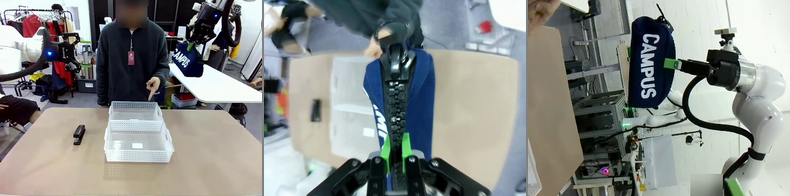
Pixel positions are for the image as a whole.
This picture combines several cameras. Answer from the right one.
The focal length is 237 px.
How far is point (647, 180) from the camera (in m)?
2.54
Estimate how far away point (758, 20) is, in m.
3.73
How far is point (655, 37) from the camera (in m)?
0.48
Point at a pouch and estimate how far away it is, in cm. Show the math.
Pixel: (651, 64)
Opposite edges: (650, 108), (654, 19)
Span in the image = sqrt((654 - 650)^2 + (108 - 19)^2) = 89 px
Real span: about 20.2 cm
Distance = focal length * real span / span in the image = 237 * 20.2 / 89 = 53.8 cm
